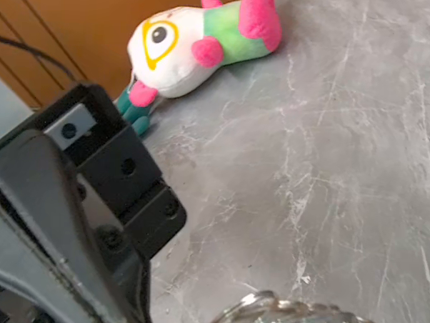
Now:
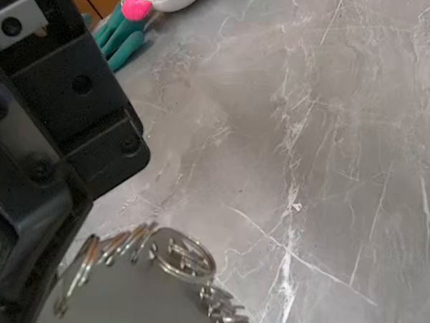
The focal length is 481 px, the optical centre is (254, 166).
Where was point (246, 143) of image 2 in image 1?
[252, 219]
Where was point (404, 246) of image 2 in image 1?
[410, 314]
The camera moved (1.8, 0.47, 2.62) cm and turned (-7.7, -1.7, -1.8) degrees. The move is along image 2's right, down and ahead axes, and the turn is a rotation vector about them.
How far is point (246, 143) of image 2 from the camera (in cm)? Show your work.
Same point in image 1: (252, 219)
Lens distortion: small
With the camera's turn undone = (252, 219) rotated by (7.7, 1.7, 1.8) degrees = (266, 154)
Disparity in x = 266 − 246 = 20 px
Pixels from centre = 266 − 254 = 12 px
Depth = (focal length × move right − pixels from centre × move ahead) ÷ disparity = (481 × 1.8 − 12 × 2.62) ÷ 20 = (865.8 − 31.44) ÷ 20 = 834.36 ÷ 20 = 41.7 cm
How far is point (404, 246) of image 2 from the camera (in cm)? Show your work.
Same point in image 1: (410, 314)
Lens distortion: small, but non-square pixels can throw off triangulation
Estimated depth ≈ 31.5 cm
